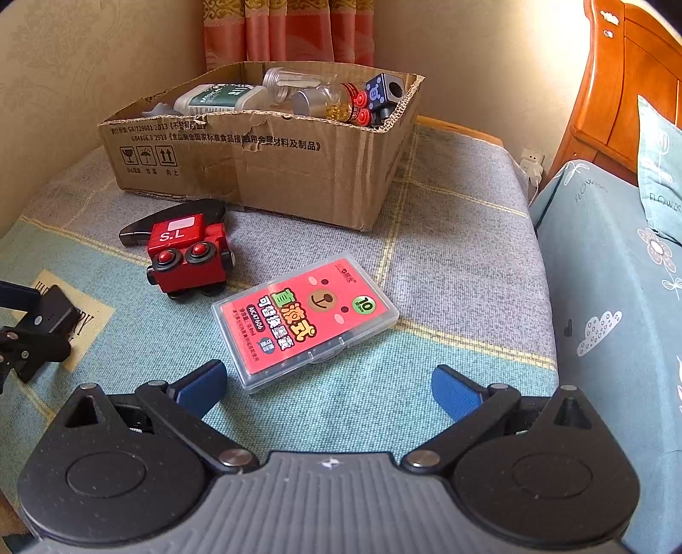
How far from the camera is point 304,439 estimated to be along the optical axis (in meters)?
0.132

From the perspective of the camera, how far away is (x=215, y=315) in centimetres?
17.3

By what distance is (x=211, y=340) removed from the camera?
0.534ft

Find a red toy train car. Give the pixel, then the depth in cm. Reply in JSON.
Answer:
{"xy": [188, 254], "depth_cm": 16.4}

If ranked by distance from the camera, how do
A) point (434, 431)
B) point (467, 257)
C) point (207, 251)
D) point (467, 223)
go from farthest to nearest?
1. point (467, 223)
2. point (467, 257)
3. point (207, 251)
4. point (434, 431)

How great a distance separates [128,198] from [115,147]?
0.054 m

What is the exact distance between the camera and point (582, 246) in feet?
1.826

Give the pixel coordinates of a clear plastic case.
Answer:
(305, 322)

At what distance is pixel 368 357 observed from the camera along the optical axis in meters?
0.159

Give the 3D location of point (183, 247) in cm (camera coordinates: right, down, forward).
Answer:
(-8.5, -2.6, 17.1)

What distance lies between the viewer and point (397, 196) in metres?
0.251

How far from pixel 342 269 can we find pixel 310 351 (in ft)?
0.180

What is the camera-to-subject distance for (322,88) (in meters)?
0.282

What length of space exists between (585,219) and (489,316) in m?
0.667

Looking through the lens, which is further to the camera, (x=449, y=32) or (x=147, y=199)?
(x=449, y=32)

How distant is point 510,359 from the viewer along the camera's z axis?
0.517ft

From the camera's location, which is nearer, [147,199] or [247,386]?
[247,386]

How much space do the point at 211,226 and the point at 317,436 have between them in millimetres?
138

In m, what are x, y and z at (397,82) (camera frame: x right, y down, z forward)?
(0.067, -0.205, 0.255)

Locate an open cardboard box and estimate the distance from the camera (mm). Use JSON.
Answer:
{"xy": [273, 171], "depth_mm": 193}
